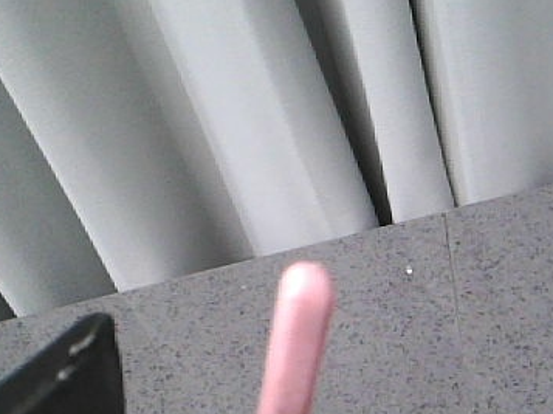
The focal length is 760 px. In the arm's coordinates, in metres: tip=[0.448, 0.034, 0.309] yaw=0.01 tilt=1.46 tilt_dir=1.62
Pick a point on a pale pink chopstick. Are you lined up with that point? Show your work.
Pale pink chopstick: pixel (307, 298)
Spot straight below the gripper: (364, 362)
Offset right in the image ≈ -0.002 m
Offset up in the image ≈ -0.006 m (measured parallel to the ground, though from here the point appears above the landing spot)
Image right, in the arm's axes = (cos(yaw), sin(yaw)) = (cos(0.01), sin(0.01)) = (1.000, 0.010)
Image up, in the arm's axes = (-sin(yaw), cos(yaw)) = (-0.010, 1.000)
Move = offset right × image right + offset up × image up = -0.002 × (1.000, 0.010) + (-0.006) × (-0.010, 1.000) = (-0.002, -0.006) m
New position = tip + move = (0.448, 0.034) + (-0.002, -0.006) = (0.446, 0.028) m
Distance to move = √((-0.002)² + (-0.006)²) = 0.006 m
Lined up (within 0.02 m)? 0.006 < 0.02, so yes
